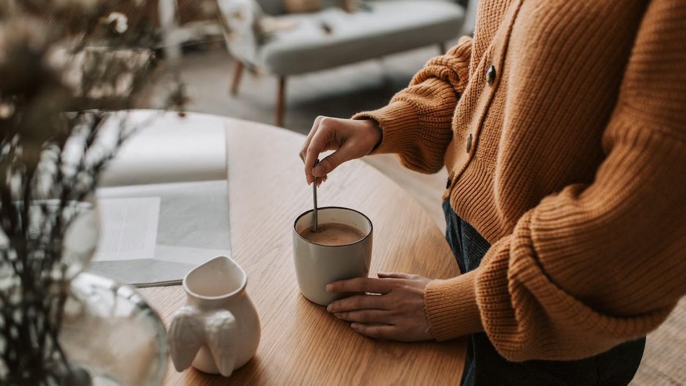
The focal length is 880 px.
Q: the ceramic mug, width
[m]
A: 0.092 metres
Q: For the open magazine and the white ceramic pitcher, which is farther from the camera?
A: The open magazine
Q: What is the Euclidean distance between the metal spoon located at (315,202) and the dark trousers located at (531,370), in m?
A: 0.325 metres
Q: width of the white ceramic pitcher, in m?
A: 0.083 metres
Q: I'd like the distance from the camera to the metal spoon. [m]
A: 0.972 metres
